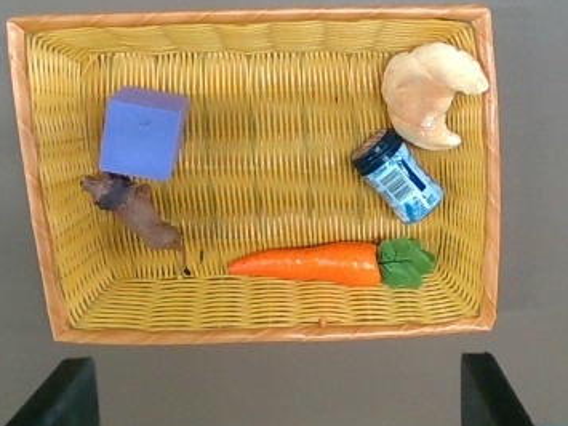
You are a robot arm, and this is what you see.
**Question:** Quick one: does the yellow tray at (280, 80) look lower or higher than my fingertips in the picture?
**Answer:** In the picture, the yellow tray at (280, 80) appears higher than the fingertips.

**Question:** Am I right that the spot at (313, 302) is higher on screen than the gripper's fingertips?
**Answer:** Yes.

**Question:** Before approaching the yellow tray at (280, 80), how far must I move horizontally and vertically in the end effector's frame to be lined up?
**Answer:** In the gripper frame, pointing the fingers straight at the yellow tray at (280, 80) calls for a shift of 0.023 meters left and 0.065 meters up.

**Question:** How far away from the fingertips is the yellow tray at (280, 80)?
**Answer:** The yellow tray at (280, 80) sits 0.418 meters from the gripper's fingertips.

